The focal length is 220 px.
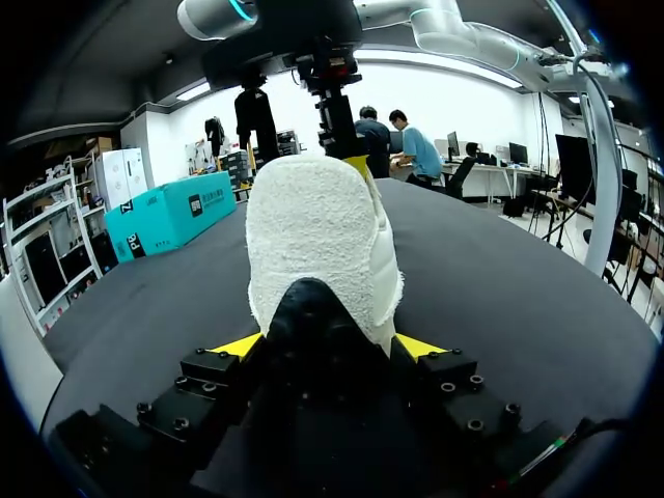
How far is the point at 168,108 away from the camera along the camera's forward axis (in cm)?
244.4

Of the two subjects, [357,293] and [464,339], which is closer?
[357,293]

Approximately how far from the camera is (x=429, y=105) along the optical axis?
2.631 meters

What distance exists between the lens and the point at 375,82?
99.08 inches

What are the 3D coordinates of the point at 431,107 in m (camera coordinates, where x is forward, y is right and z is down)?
(2.642, 1.610, -2.345)

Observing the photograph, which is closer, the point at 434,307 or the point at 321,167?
the point at 321,167

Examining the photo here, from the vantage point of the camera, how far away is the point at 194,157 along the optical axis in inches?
114.11

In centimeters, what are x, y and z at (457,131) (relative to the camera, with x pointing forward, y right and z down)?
(277.8, 211.6, -205.3)

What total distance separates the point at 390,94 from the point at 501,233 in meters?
3.408

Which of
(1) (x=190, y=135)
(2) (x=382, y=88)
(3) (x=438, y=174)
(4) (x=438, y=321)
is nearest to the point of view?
(4) (x=438, y=321)

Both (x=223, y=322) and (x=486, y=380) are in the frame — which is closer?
(x=486, y=380)

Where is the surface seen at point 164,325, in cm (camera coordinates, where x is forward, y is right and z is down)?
(17.3, -17.4, 7.4)

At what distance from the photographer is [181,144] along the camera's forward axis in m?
2.799

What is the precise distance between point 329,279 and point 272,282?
2.3 cm

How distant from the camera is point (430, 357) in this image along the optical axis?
72mm

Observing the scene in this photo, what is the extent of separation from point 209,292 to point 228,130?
3550 millimetres

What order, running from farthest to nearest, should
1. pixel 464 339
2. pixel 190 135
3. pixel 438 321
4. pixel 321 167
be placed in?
1. pixel 190 135
2. pixel 438 321
3. pixel 464 339
4. pixel 321 167

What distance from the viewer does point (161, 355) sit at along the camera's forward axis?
0.134 meters

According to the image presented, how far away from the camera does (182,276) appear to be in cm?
27.9

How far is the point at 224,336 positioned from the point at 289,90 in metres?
3.506

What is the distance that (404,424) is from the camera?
8.0 cm

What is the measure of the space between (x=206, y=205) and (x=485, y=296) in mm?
666

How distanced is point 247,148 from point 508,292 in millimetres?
2387
